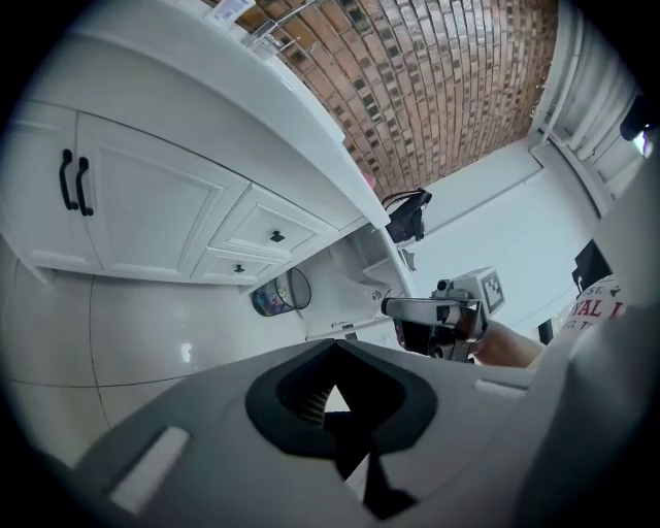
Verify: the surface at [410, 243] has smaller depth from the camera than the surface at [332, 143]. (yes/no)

no

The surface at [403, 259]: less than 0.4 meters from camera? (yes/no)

no

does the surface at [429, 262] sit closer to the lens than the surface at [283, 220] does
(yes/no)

no

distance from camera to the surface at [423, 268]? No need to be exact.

1.36 meters

